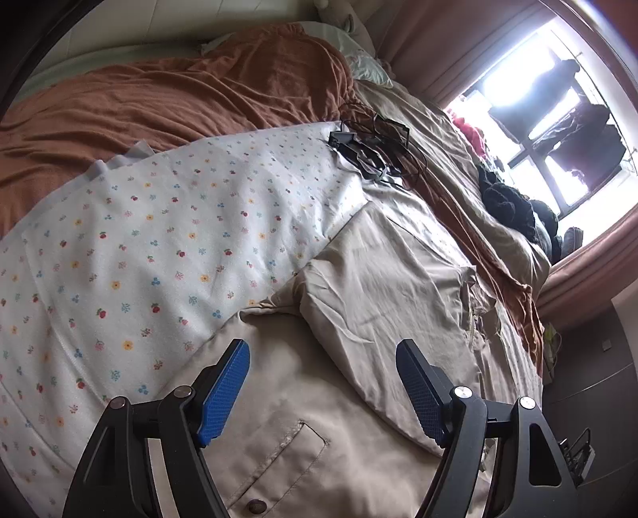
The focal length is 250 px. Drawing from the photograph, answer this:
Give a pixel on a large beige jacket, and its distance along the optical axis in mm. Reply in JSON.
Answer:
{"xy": [319, 430], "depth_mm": 171}

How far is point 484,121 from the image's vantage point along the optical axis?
136.9 centimetres

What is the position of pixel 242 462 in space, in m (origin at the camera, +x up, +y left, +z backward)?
(-0.130, 0.054, -0.129)

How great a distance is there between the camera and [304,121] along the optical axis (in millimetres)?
460

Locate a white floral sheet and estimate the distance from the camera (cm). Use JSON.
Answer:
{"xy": [140, 259], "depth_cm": 15.8}

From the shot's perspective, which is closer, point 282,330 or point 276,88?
point 282,330

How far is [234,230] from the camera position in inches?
8.93

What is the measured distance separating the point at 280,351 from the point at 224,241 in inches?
4.41

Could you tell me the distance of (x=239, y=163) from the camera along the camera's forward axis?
0.916 feet

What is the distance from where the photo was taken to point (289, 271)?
0.25 meters

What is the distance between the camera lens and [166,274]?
0.17 metres

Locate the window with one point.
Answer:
(556,117)

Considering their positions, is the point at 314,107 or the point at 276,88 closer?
the point at 276,88

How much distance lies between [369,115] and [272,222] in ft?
1.86

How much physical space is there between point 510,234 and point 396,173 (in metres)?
0.59

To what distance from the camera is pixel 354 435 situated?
0.628ft

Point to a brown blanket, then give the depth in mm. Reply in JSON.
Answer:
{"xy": [180, 100], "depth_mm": 281}

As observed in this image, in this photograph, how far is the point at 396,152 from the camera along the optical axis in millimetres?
598

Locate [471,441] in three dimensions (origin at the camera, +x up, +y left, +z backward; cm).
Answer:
(-4.7, -4.3, -4.8)

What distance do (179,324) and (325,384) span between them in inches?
5.19

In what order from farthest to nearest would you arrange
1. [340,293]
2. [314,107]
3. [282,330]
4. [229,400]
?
[314,107] → [340,293] → [282,330] → [229,400]
